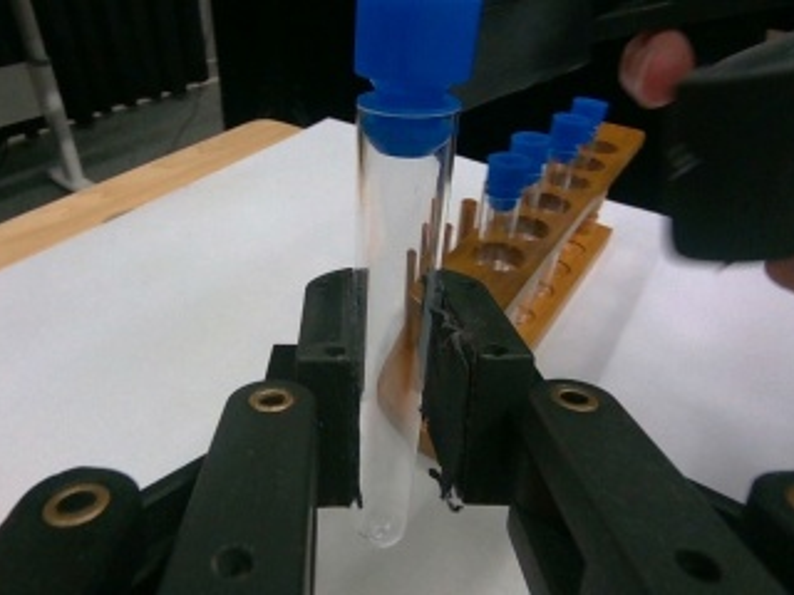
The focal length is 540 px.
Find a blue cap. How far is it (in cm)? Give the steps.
Location: (509, 167)
Edge pixels: (509, 152), (509, 209)
Size in pixels = 209 − 152 = 57 px
Physical size ≈ 2.2 cm
Depth = focal length × physical size / size in pixels = 540 × 2.2 / 57 = 20.8 cm
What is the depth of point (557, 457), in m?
0.061
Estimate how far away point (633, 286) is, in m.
0.359
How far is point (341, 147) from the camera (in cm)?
52.5
